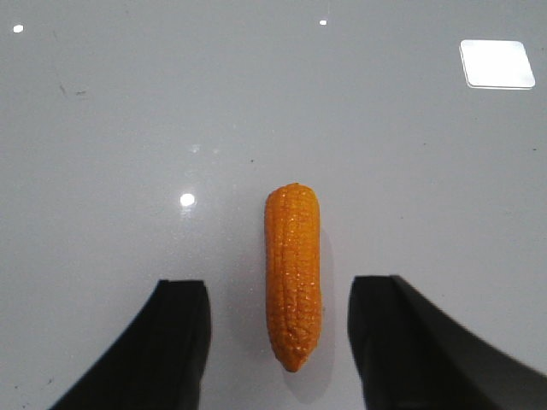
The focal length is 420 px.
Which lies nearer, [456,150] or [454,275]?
[454,275]

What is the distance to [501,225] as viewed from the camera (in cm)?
35.3

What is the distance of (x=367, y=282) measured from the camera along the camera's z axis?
10.8 centimetres

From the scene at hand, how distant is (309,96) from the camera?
1.418 ft

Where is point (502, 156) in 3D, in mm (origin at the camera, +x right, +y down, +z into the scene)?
(212, -35, 389)

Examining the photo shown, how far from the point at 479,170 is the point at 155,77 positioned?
335 mm

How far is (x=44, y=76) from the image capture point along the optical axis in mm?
456

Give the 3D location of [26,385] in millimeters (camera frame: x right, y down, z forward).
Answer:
(-171, 134, 298)

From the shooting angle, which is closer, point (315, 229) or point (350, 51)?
point (315, 229)

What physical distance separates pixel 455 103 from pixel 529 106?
72mm

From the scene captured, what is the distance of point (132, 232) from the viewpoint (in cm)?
35.7

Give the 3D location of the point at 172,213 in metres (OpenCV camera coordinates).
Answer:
(-0.086, 0.016, 0.366)

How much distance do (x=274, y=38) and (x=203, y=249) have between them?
267mm

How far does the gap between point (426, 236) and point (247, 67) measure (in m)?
0.254

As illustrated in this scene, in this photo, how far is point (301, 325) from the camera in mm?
273

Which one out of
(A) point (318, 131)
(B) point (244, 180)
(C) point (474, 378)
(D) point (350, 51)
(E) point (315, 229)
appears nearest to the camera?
(C) point (474, 378)

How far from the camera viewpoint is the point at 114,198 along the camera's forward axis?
0.375 metres

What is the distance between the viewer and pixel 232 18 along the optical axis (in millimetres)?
501

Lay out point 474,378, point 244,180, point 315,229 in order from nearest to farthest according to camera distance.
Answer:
point 474,378 < point 315,229 < point 244,180

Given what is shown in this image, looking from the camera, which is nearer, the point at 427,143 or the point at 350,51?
the point at 427,143

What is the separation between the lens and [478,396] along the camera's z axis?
6.7cm

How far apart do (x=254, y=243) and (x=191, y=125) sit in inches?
5.64

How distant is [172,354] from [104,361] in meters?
0.012
